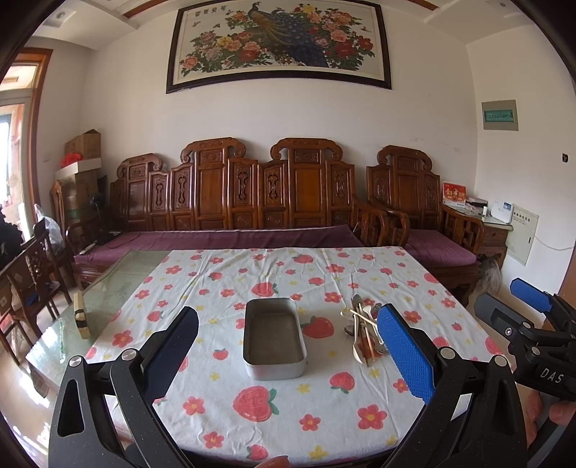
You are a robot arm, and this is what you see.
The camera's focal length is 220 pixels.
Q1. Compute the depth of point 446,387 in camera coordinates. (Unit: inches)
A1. The camera is 2 inches from point 446,387.

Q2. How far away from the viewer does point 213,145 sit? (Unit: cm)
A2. Depth: 146 centimeters.

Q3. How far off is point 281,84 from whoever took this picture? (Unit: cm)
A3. That's 134 centimeters.

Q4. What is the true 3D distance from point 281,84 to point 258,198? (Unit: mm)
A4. approx 908 millimeters

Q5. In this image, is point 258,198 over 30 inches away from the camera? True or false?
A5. true

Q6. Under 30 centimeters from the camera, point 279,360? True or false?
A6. false

